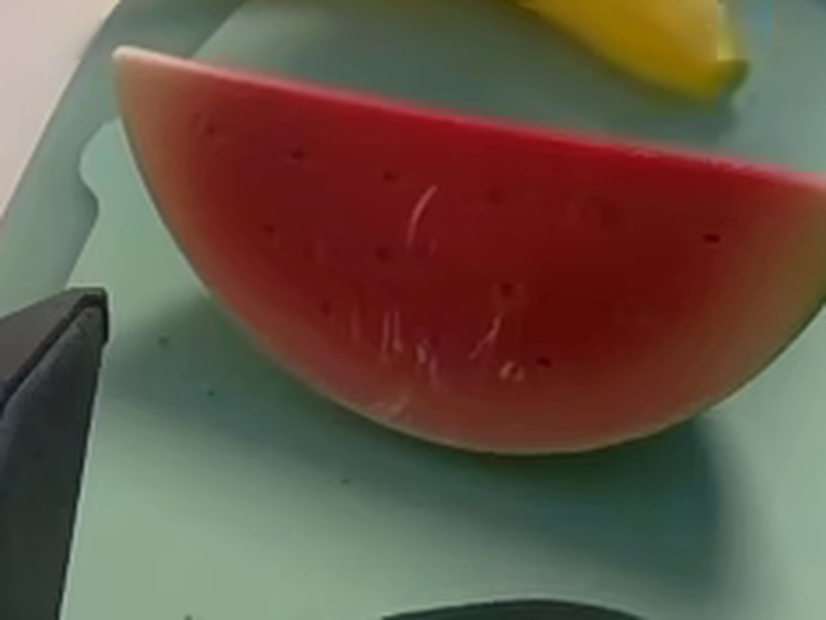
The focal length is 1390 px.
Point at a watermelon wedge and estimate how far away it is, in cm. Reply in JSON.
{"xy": [495, 285], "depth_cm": 22.7}
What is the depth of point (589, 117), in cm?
32.8
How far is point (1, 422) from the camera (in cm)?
9.9
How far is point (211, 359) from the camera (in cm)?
29.0
